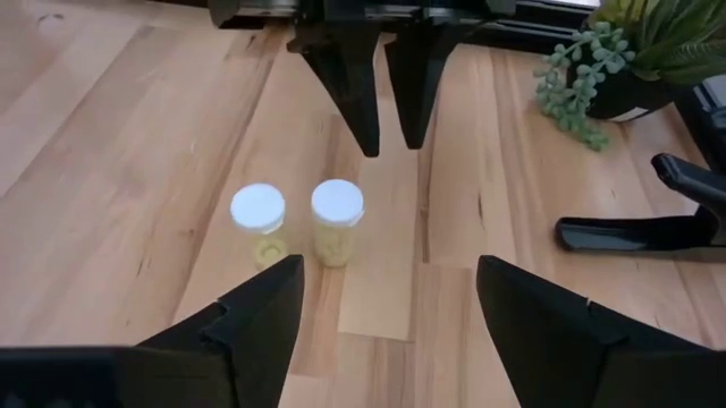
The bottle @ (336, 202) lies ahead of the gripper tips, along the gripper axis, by 7.9 centimetres.
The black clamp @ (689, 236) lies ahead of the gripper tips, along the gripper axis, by 12.5 centimetres.
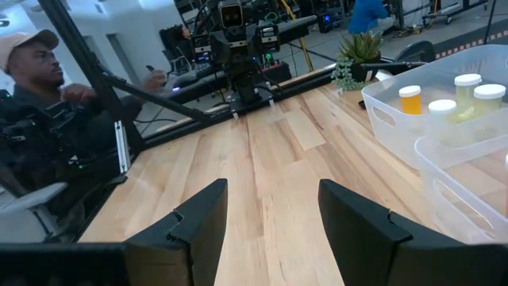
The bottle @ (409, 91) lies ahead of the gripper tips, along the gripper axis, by 26.8 centimetres.
